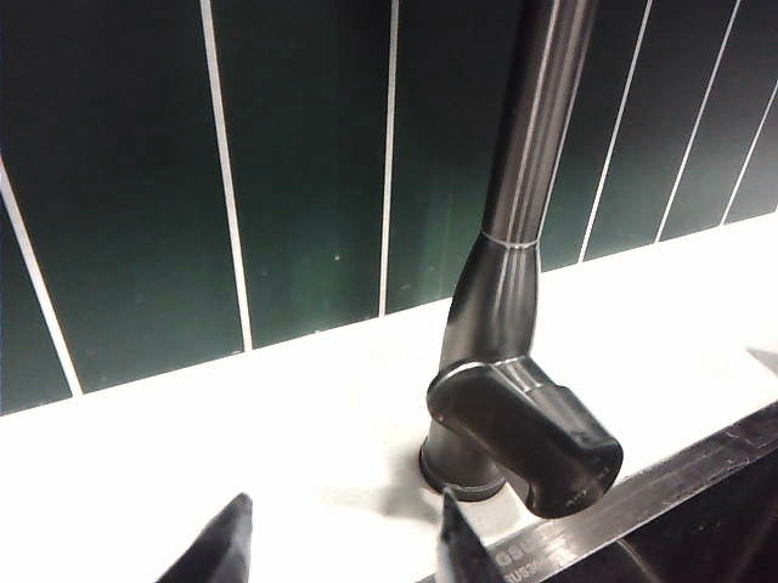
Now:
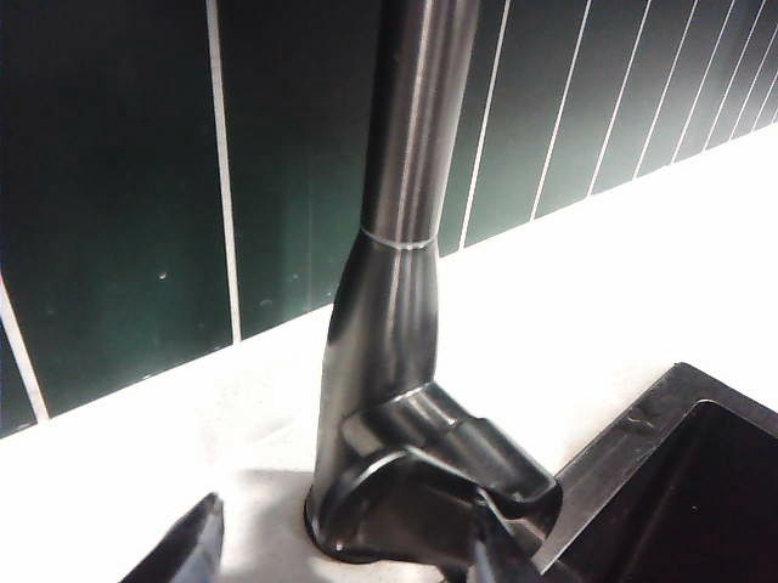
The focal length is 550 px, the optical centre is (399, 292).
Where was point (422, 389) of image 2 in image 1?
[518, 359]
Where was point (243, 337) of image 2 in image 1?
[387, 312]
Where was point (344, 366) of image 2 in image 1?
[460, 334]
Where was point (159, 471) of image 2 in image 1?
[317, 405]
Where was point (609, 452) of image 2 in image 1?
[700, 458]
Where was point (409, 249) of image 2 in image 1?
[516, 248]
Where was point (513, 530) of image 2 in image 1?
[573, 464]
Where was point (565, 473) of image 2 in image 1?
[653, 467]
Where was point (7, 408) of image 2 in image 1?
[229, 337]
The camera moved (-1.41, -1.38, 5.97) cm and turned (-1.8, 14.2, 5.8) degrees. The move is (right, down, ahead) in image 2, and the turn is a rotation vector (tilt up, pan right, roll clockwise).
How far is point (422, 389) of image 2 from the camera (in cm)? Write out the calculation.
Match in image 1: (518, 359)
Lens distortion: small
Corrected for the turn = (518, 359) rotated by (1.8, -14.2, -5.8) degrees = (385, 335)
Shift in y = 335 − 389 = -54 px
Pixels from centre = 335 − 292 = 43 px
Depth = (focal length × move down − pixels from centre × move ahead) / shift = (550 × (-1.38) − 43 × 5.97) / (-54) = (-759 − 256.71) / (-54) = -1015.71 / (-54) = 18.8 cm
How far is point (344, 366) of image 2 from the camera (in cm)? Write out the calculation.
Match in image 1: (460, 334)
Lens distortion: small
Corrected for the turn = (460, 334) rotated by (1.8, -14.2, -5.8) degrees = (326, 317)
Shift in y = 317 − 366 = -49 px
Pixels from centre = 317 − 292 = 25 px
Depth = (focal length × move down − pixels from centre × move ahead) / shift = (550 × (-1.38) − 25 × 5.97) / (-49) = (-759 − 149.25) / (-49) = -908.25 / (-49) = 18.5 cm
